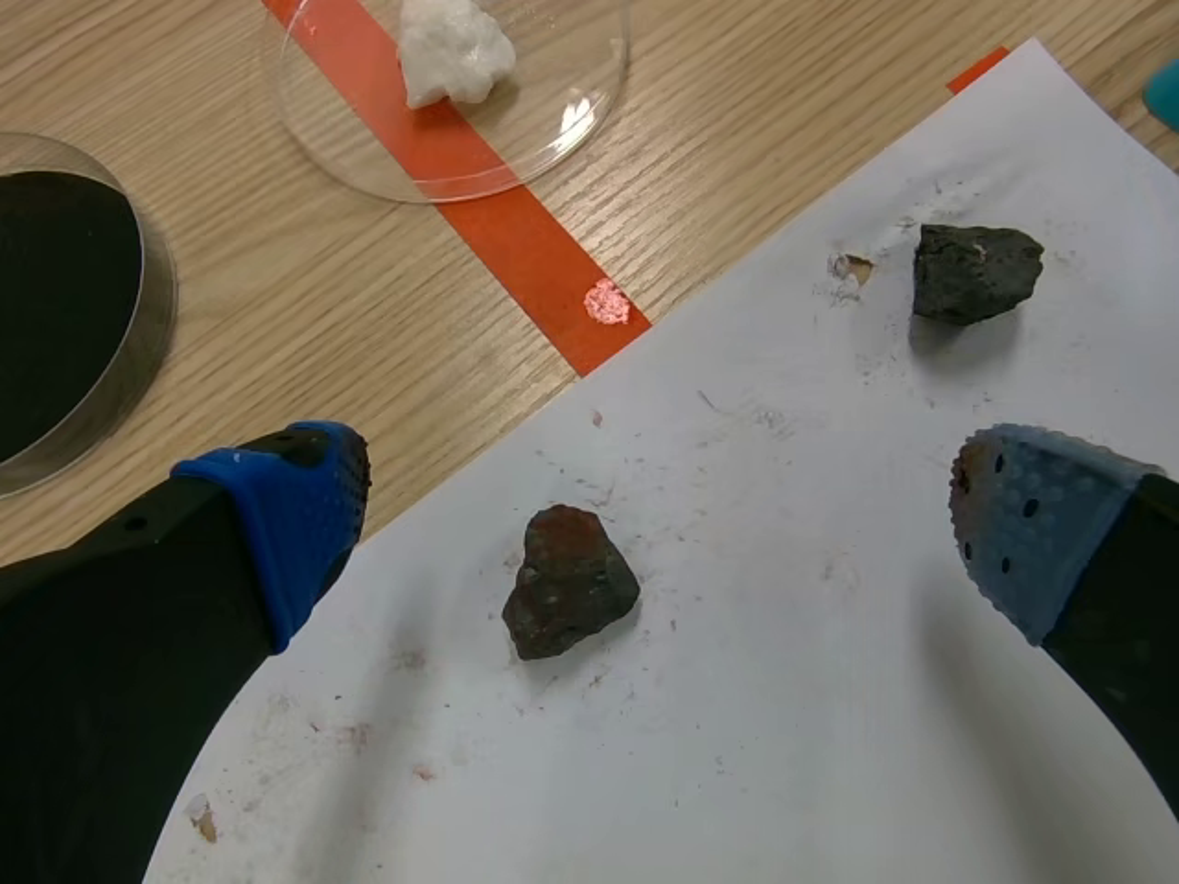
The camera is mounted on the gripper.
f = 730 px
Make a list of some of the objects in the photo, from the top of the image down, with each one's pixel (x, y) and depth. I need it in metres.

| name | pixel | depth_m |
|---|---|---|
| white rock | [454, 48] | 0.168 |
| round container | [334, 72] | 0.185 |
| black powder | [70, 245] | 0.171 |
| dark gray rock | [962, 277] | 0.141 |
| round container | [87, 286] | 0.167 |
| clear glass dish | [113, 382] | 0.160 |
| dark reddish-brown rock | [571, 582] | 0.127 |
| white paper sheet | [809, 684] | 0.137 |

